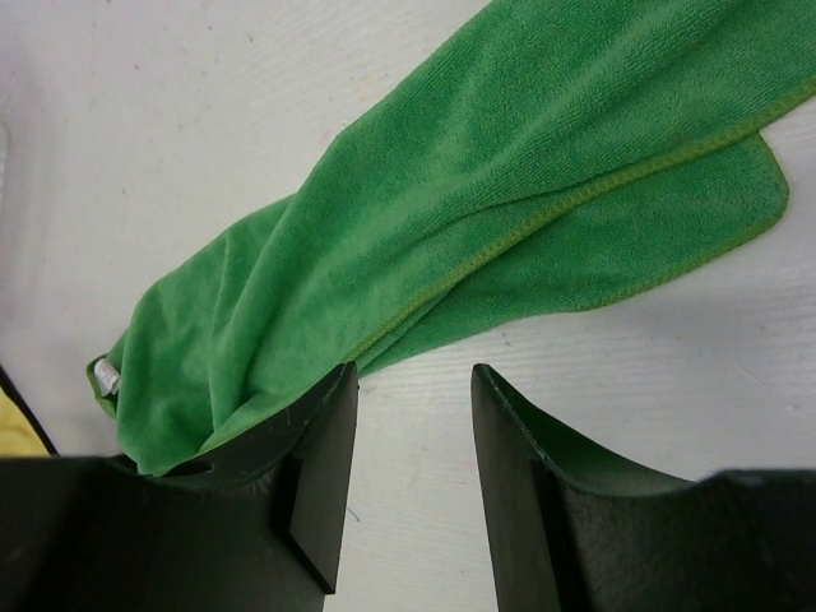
**Question:** If the gripper's fingertips are the origin and the axes are the camera's (x forward, y right, z up), what are the small white label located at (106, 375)'s coordinates in cm?
**Answer:** (23.5, -24.0, -3.0)

